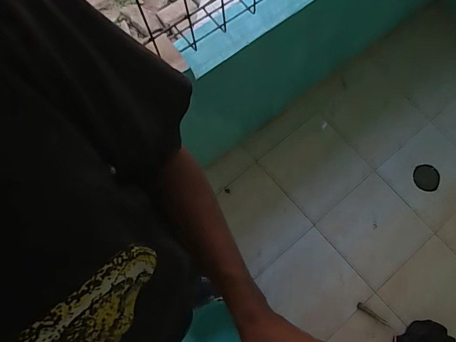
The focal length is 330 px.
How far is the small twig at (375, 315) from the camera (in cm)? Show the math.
Opposite edges: (356, 304), (391, 325)
Real span ≈ 17.3 cm
Apparent span = √((391 − 356)² + (325 − 304)²) = 41 px
Distance from the camera = focal length × real span ÷ apparent span = 330 × 17.3 ÷ 41 = 139.2 cm
